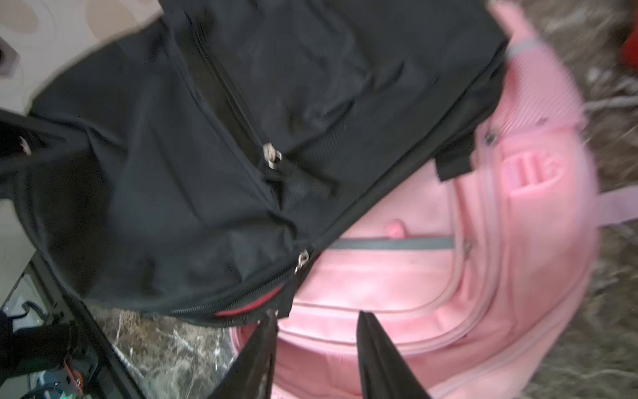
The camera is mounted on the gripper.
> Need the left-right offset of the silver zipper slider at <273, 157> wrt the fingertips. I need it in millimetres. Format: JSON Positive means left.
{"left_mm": 40}
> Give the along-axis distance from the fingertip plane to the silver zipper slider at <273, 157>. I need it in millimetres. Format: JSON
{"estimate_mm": 130}
